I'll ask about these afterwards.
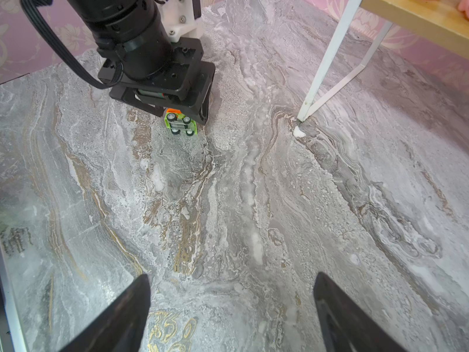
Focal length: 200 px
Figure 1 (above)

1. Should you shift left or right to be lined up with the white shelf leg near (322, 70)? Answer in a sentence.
For alignment with the white shelf leg near (322, 70), the direction of travel is right.
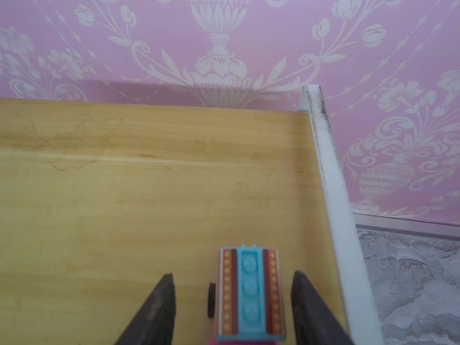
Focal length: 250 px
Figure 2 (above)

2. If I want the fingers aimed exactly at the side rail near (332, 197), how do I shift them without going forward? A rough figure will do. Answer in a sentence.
Lining up the fingers on the side rail near (332, 197) means moving them 5 cm to the right and 1 cm up.
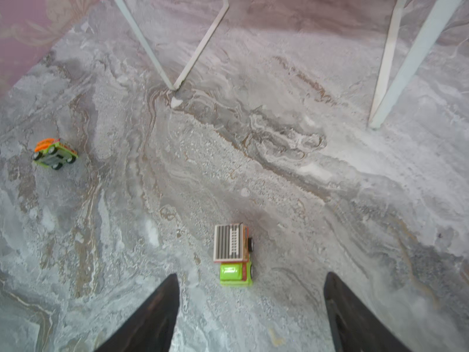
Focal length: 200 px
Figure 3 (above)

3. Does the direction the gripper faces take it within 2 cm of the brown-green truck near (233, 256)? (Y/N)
N
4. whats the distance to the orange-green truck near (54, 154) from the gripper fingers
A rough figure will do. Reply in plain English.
Straight-line range from the fingertips to the orange-green truck near (54, 154): 33 cm.
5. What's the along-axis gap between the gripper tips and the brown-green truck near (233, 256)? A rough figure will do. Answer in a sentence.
Only counting the approach direction, the brown-green truck near (233, 256) is forward of the fingertip plane by 6 cm.
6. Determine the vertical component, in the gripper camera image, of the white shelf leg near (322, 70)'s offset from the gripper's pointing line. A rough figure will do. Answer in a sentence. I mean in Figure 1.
For the arm to point straight at the white shelf leg near (322, 70), its up/down shift in the gripper's own frame is 9 cm up.
